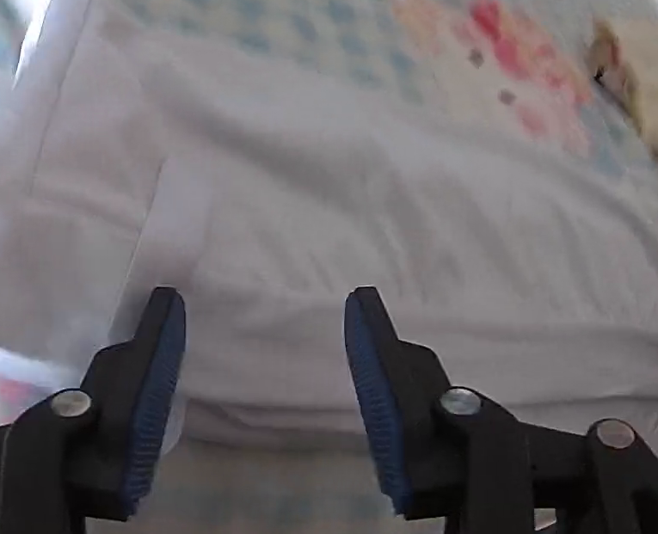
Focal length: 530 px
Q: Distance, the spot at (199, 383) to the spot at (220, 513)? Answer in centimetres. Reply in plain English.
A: Around 5.4 cm, point to point.
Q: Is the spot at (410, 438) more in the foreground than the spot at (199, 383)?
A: yes
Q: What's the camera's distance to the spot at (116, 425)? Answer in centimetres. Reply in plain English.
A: Its depth is about 7.5 cm.
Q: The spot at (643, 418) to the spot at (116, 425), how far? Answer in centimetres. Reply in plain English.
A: ~27.8 cm
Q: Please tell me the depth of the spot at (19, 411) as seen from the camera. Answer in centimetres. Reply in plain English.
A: Maybe 12.6 cm.
